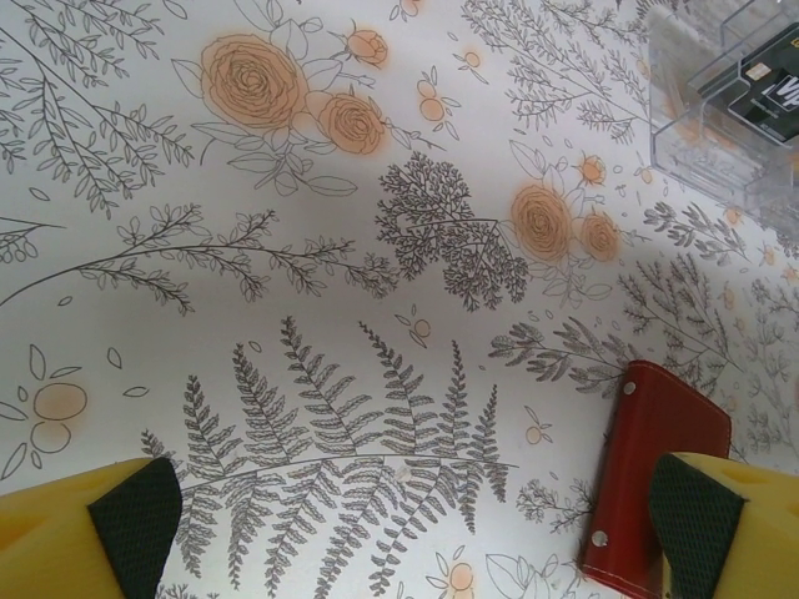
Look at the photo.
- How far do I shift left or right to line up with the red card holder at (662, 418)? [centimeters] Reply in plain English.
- Measured sideways from the fingers, the position of the red card holder at (662, 418) is 12.7 centimeters right.
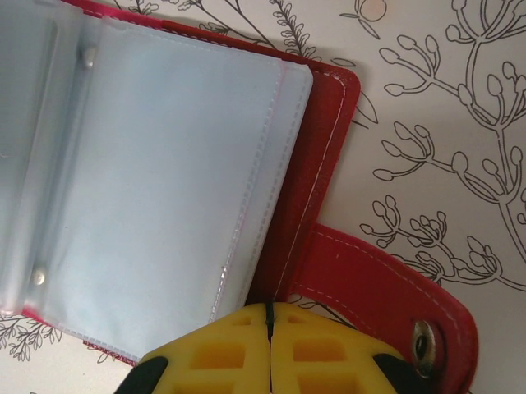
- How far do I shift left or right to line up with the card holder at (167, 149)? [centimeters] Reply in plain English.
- Measured sideways from the fingers, the position of the card holder at (167, 149) is 2.7 centimeters left.
